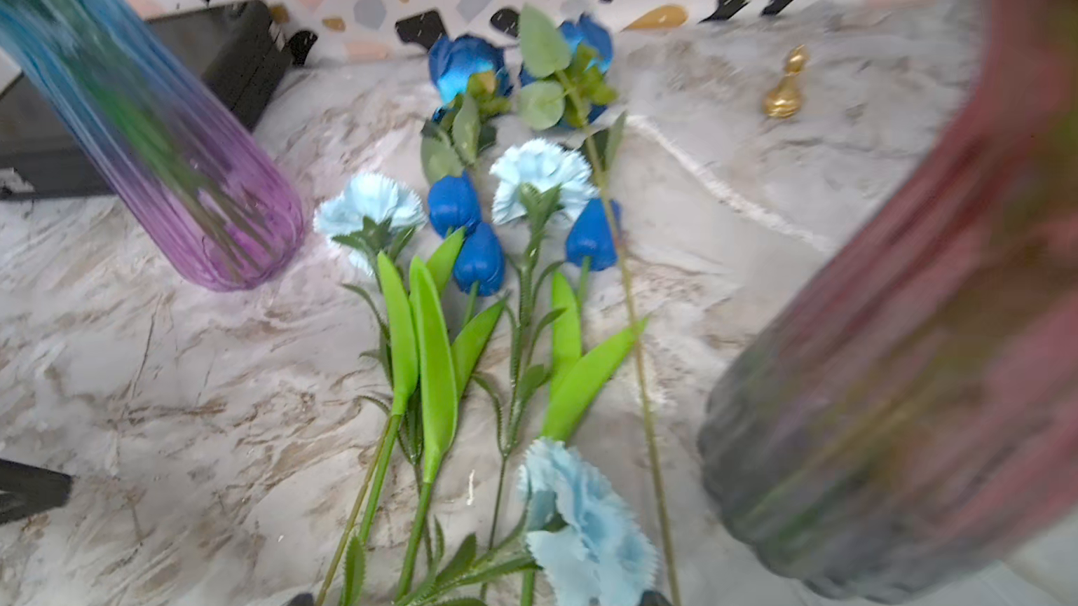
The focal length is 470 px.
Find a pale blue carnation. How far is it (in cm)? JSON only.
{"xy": [536, 163], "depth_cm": 28.7}
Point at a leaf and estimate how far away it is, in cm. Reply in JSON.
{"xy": [545, 49], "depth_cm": 32.9}
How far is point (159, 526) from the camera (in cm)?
28.2
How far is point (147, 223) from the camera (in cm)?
31.2
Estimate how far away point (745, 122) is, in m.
0.341
